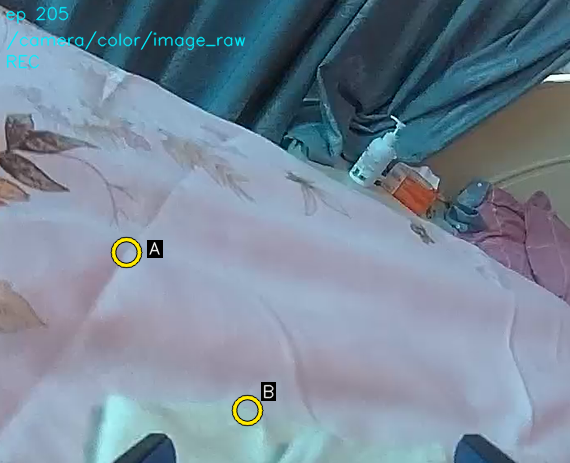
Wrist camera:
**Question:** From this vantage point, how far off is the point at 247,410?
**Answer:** approximately 22.5 cm

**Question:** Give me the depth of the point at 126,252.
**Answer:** approximately 25.1 cm

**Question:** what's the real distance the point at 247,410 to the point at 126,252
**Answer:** approximately 8.2 cm

